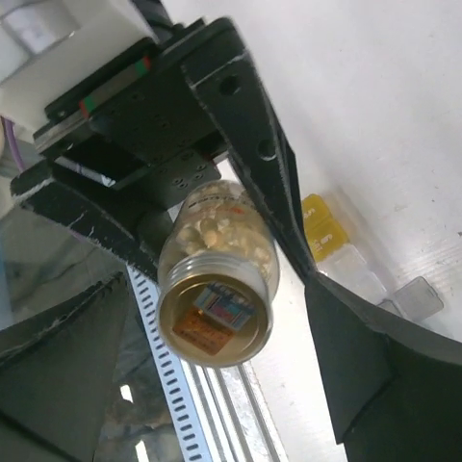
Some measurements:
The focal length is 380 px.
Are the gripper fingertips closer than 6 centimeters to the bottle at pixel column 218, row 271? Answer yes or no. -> yes
